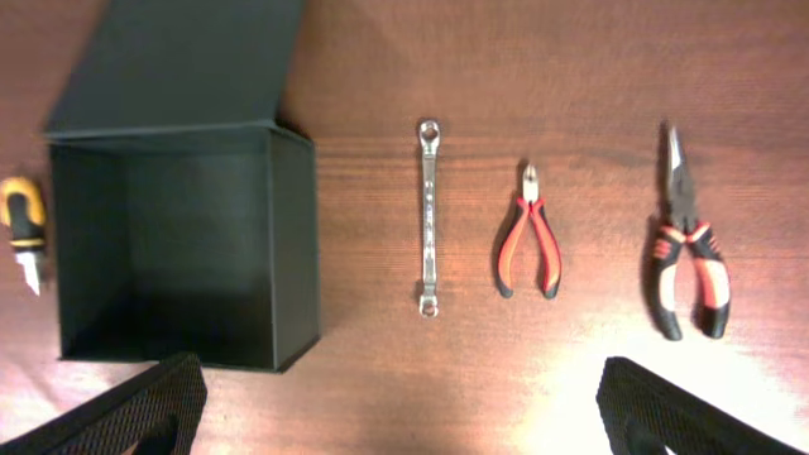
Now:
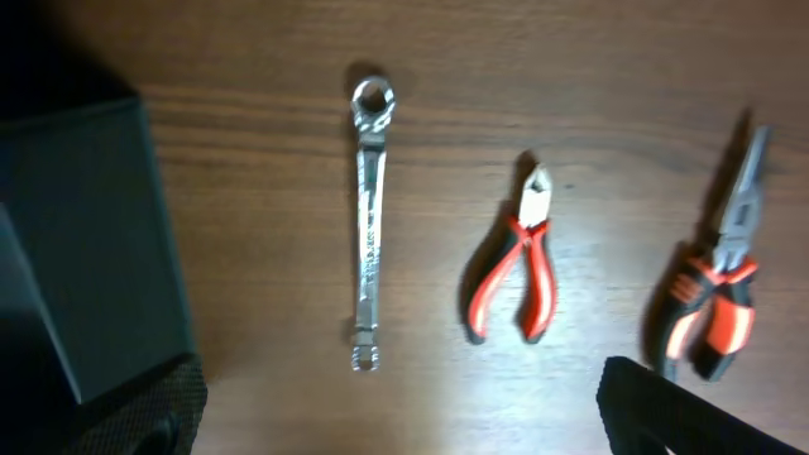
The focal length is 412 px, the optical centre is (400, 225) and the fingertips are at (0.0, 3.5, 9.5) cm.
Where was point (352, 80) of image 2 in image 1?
[418, 125]
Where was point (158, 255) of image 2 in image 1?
[309, 228]
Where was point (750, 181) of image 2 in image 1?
[677, 162]
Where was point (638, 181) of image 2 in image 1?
[603, 173]
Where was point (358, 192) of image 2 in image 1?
[423, 189]
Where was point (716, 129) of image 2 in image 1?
[646, 135]
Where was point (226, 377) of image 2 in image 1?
[337, 326]
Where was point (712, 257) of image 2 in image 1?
[671, 221]
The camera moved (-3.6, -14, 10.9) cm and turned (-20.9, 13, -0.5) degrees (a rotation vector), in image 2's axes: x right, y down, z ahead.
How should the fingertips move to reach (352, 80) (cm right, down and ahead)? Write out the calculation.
Same point in image 1: (418, 125)
Lens distortion: small
With the camera's turn undone = (418, 125) rotated by (20.9, -13, 0.5) degrees = (319, -63)
Shift in y = -63 − 80 = -143 px
Pixels from centre = -63 − 225 = -288 px
Depth = (focal length × move down − pixels from centre × move ahead) ÷ shift = (412 × (-14) − (-288) × 10.9) ÷ (-143) = (-5768 − (-3139.2)) ÷ (-143) = -2628.8 ÷ (-143) = 18.4 cm
Right of the camera = (x − centre x) × depth ÷ focal length = (352 − 400) × 18.4 ÷ 412 = -2.1 cm
Down from the camera = (y − centre y) × depth ÷ focal length = (80 − 225) × 18.4 ÷ 412 = -6.5 cm
From the fingertips = (right, down, depth) − fingertips = (-2.1, -6.5, 18.4) − (0.0, 3.5, 9.5) = (-2.1, -10.0, 8.9) cm
Between the fingers? no
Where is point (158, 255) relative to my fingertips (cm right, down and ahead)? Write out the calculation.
Same point in image 1: (309, 228)
Lens distortion: small
With the camera's turn undone = (309, 228) rotated by (20.9, -13, 0.5) degrees = (193, 62)
Shift in y = 62 − 255 = -193 px
Pixels from centre = 62 − 225 = -163 px
Depth = (focal length × move down − pixels from centre × move ahead) ÷ shift = (412 × (-14) − (-163) × 10.9) ÷ (-193) = (-5768 − (-1776.7)) ÷ (-193) = -3991.3 ÷ (-193) = 20.7 cm
Right of the camera = (x − centre x) × depth ÷ focal length = (158 − 400) × 20.7 ÷ 412 = -12.2 cm
Down from the camera = (y − centre y) × depth ÷ focal length = (255 − 225) × 20.7 ÷ 412 = 1.5 cm
From the fingertips = (right, down, depth) − fingertips = (-12.2, 1.5, 20.7) − (0.0, 3.5, 9.5) = (-12.2, -2.0, 11.2) cm
Between the fingers? no
